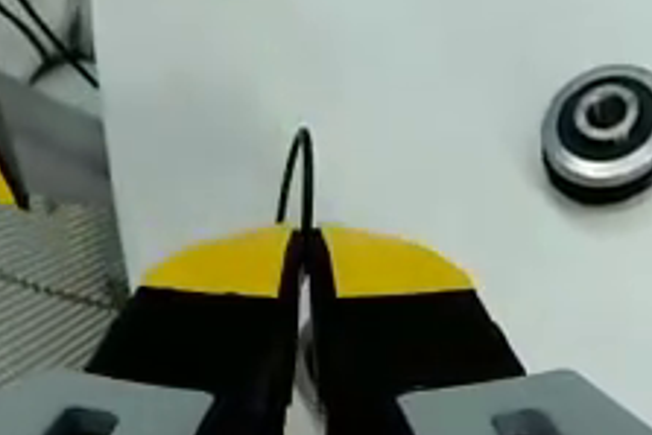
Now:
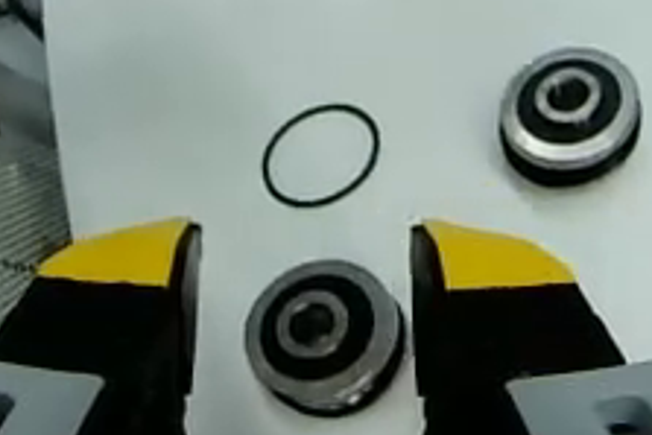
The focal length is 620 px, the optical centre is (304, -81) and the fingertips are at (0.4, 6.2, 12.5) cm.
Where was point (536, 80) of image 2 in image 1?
[575, 98]
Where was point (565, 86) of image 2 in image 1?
[603, 103]
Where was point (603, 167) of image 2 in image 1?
[644, 182]
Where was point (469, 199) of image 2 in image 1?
[505, 221]
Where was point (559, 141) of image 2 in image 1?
[600, 158]
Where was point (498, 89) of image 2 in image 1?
[539, 110]
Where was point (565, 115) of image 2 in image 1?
[604, 132]
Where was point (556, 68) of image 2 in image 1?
[595, 86]
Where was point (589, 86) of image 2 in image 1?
[626, 101]
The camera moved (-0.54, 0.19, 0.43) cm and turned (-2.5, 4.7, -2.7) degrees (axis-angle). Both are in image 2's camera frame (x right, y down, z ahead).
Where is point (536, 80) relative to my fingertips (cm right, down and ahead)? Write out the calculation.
Same point in image 1: (575, 98)
Lens distortion: too large to triangulate
Depth by eye: about 17.2 cm
Right of the camera: about 6.9 cm
Down from the camera: about 4.8 cm
Offset = (right, down, depth) - fingertips = (6.9, 4.8, 17.2) - (0.4, 6.2, 12.5) = (6.5, -1.4, 4.7) cm
Is that point where the fingertips would close? no
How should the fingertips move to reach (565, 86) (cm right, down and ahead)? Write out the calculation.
Same point in image 1: (603, 103)
Lens distortion: too large to triangulate
Depth by eye: about 16.4 cm
Right of the camera: about 7.6 cm
Down from the camera: about 4.9 cm
Offset = (right, down, depth) - fingertips = (7.6, 4.9, 16.4) - (0.4, 6.2, 12.5) = (7.2, -1.3, 3.9) cm
Is that point where the fingertips would close? no
